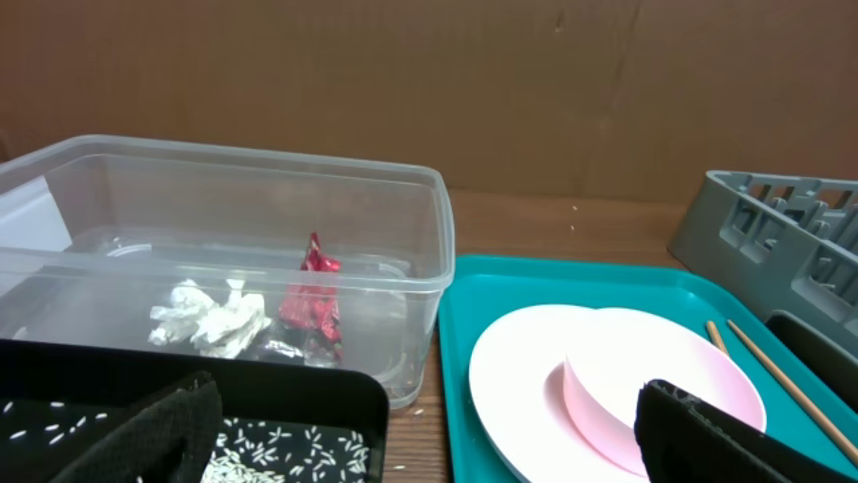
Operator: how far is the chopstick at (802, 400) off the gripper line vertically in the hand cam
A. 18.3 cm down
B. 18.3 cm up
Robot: A.
